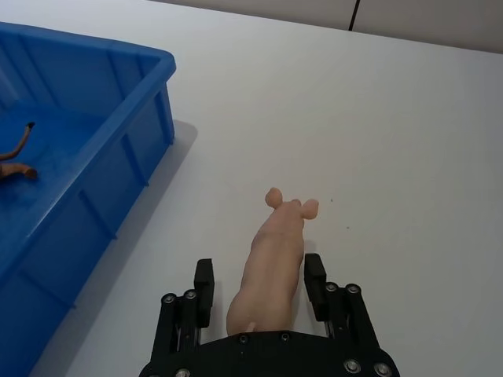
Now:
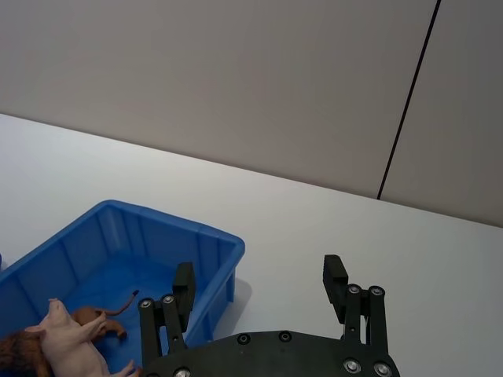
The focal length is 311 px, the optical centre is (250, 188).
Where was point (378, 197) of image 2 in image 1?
[350, 28]
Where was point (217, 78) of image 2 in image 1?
out of view
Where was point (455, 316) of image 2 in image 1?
[433, 140]
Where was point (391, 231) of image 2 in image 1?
[364, 62]
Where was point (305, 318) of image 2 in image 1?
[263, 155]
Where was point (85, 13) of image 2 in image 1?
out of view
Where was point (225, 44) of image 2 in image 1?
out of view
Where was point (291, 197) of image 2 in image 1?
[245, 33]
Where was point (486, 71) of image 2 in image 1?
out of view
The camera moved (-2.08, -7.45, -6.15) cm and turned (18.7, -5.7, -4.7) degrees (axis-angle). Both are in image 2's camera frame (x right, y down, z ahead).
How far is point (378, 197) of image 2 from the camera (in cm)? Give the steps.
Same point in image 1: (350, 28)
Lens distortion: small
With the camera's turn undone = (350, 28) rotated by (-18.7, 5.7, 4.7) degrees = (382, 147)
Parallax in y = 147 - 197 = -50 px
Pixels from centre = 147 - 188 = -41 px
Depth = (focal length * move down - pixels from centre * move ahead) / parallax = (311 * (-7.45) - (-41) * (-6.15)) / (-50) = (-2316.95 - 252.15) / (-50) = -2569.1 / (-50) = 51.4 cm
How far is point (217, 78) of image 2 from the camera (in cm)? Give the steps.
Same point in image 1: out of view, so can't triangulate
Depth by eye ~ 51.2 cm
